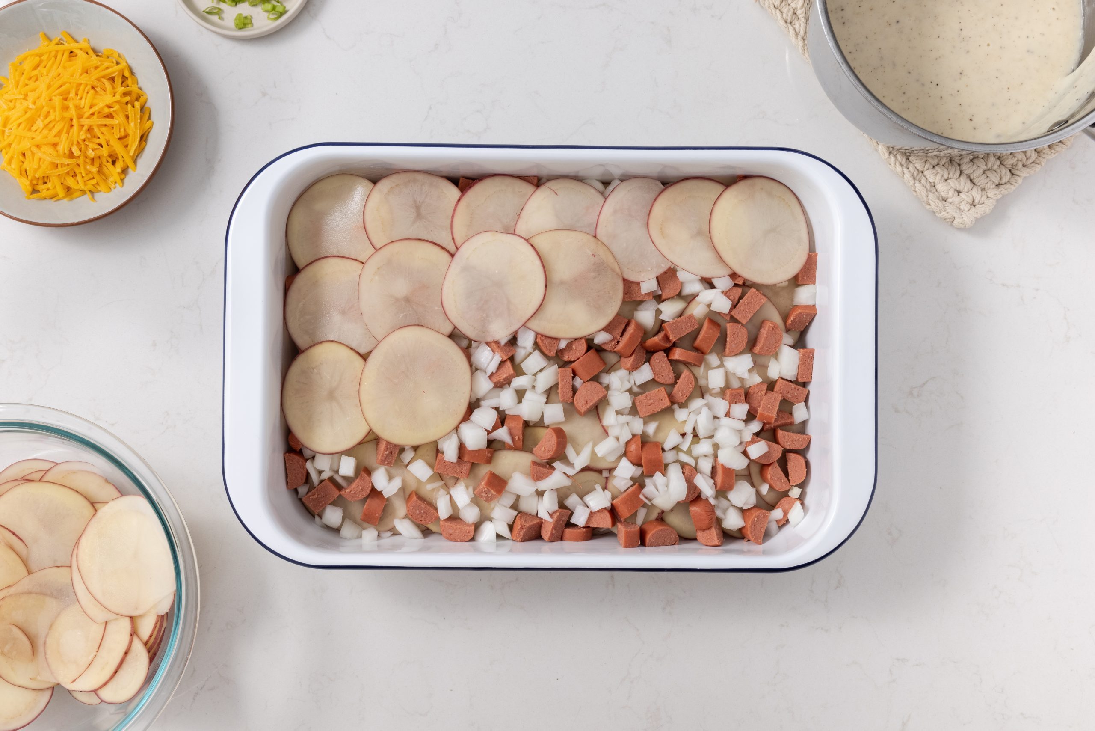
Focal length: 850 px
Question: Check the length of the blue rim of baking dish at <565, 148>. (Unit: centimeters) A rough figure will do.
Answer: 35 centimeters

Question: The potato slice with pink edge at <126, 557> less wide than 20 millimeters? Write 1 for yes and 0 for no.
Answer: 0

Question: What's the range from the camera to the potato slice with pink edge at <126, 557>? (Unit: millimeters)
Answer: 458 millimeters

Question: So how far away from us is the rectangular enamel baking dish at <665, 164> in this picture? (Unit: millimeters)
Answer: 456 millimeters

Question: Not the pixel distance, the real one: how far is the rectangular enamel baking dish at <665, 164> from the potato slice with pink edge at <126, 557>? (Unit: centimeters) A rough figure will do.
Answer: 36 centimeters

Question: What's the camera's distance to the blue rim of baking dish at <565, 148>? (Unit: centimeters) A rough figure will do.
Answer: 46 centimeters

